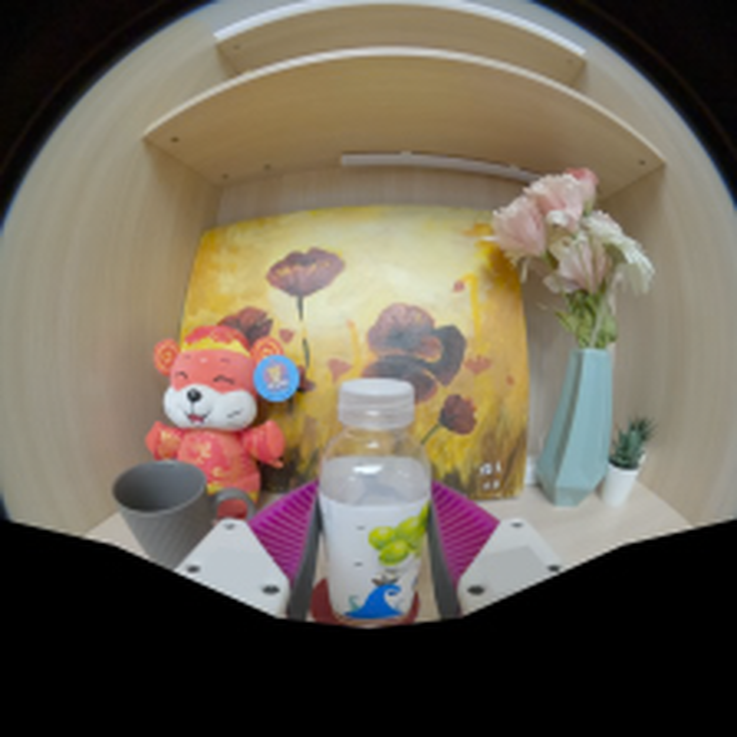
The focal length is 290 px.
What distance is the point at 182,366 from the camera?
0.868 ft

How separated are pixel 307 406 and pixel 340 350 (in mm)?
79

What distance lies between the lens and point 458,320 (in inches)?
13.30

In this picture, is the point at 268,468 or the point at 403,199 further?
the point at 403,199

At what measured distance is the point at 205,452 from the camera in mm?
258

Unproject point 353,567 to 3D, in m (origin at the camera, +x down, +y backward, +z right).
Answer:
(0.112, -0.133, -0.009)

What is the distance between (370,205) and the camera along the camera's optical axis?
368 mm

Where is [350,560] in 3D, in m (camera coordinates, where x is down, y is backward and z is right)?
(0.107, -0.132, -0.010)

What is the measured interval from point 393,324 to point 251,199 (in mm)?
352

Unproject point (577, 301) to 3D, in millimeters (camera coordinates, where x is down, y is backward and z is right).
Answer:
(-79, -269, 248)

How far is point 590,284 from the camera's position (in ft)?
0.821

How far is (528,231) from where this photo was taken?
0.247m

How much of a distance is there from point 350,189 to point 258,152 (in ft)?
0.546

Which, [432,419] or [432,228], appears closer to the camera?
[432,419]

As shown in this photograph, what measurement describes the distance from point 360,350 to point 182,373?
0.209 meters

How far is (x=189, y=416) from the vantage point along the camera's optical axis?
0.246 meters

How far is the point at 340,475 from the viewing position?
13.1 cm

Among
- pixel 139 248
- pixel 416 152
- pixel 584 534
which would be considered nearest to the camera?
pixel 584 534

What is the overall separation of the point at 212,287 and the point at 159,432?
230mm

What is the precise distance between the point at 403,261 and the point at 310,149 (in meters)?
0.239

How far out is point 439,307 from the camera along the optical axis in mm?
342

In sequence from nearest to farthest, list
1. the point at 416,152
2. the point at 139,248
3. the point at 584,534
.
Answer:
the point at 584,534
the point at 139,248
the point at 416,152

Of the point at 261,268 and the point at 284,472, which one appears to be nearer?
the point at 284,472
